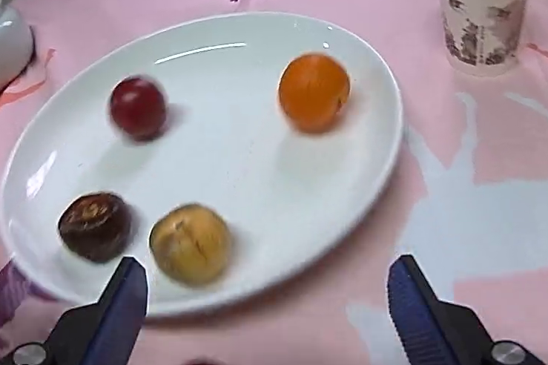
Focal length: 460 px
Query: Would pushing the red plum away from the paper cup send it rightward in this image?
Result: no
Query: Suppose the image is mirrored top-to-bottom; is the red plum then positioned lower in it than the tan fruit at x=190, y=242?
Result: yes
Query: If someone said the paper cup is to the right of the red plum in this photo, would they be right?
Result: yes
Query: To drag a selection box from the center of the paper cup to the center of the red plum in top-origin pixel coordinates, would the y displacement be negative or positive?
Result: positive
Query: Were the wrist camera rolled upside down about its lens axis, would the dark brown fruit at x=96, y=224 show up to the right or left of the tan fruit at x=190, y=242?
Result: right
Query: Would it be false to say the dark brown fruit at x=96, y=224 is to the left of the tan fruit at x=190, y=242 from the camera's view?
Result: no
